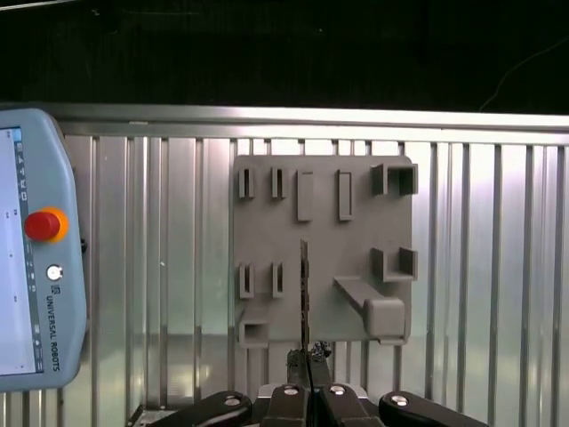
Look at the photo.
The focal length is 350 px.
1. What's the distance from my viewpoint to the teach pendant at [36, 258]? Use cm. Roughly is fine.
36
2. Please tell me the depth of the grey tray at [324, 245] as seen from the camera. Use cm. Roughly is fine.
41
3. What is the distance between the camera and the point at [204, 194]? Use cm. Roughly is fine.
41
4. If I drew a straight line from the grey tray at [324, 245] to the teach pendant at [36, 258], how long would it be? Use cm. Roughly is fine.
31
5. Is distance camera to the point at [146, 65] smaller than 50 cm?
No.
